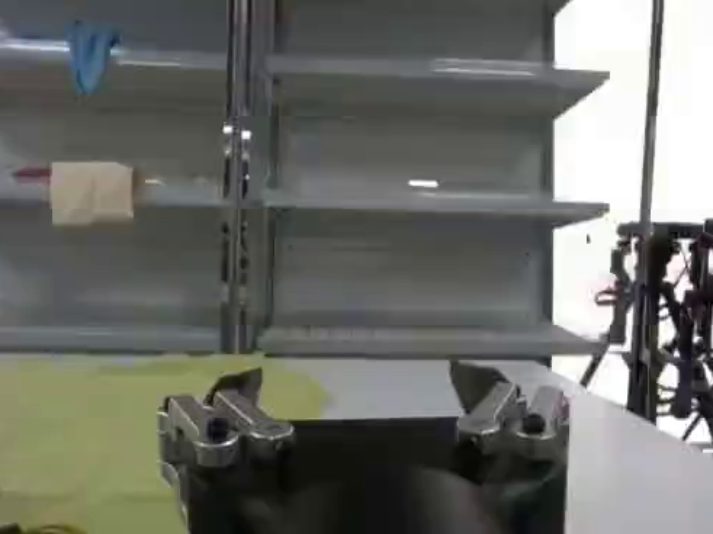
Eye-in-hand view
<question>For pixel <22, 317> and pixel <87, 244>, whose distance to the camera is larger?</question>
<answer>pixel <87, 244></answer>
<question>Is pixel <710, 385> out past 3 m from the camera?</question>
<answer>No.</answer>
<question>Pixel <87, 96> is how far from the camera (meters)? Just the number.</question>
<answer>1.48</answer>
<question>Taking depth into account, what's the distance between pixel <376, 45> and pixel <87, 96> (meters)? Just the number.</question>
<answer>0.93</answer>
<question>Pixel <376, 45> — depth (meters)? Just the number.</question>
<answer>1.60</answer>
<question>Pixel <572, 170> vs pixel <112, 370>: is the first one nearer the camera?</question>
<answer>No.</answer>
